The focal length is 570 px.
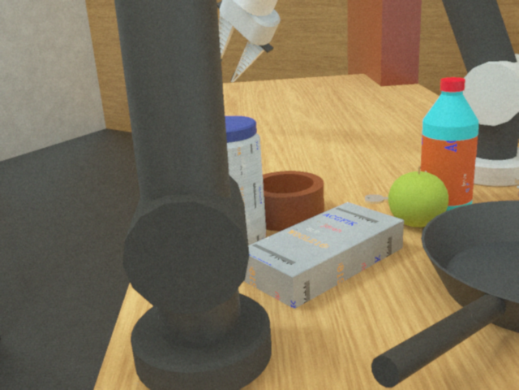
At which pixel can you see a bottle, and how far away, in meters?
(451, 142), 0.714 meters

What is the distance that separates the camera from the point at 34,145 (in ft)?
13.307

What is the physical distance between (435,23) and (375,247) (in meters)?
2.454

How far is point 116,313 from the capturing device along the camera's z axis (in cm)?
200.1

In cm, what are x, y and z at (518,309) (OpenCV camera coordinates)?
(22.0, 9.7, 48.1)

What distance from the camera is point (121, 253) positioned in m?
2.443

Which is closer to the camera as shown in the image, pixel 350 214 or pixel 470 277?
pixel 470 277

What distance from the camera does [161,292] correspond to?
42.3 cm

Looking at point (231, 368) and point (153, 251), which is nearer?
point (153, 251)

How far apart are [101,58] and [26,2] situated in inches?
26.10

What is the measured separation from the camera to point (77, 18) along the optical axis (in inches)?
164.25

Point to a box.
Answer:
(322, 253)

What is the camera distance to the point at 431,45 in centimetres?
284.1

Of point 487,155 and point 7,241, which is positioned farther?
point 7,241

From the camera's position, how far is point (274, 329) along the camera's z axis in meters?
0.537

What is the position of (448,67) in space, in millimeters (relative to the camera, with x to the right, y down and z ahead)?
(946, -638, 2826)

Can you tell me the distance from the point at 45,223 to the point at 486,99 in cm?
244.6

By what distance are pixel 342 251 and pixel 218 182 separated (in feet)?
0.724

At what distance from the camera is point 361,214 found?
68.0 cm
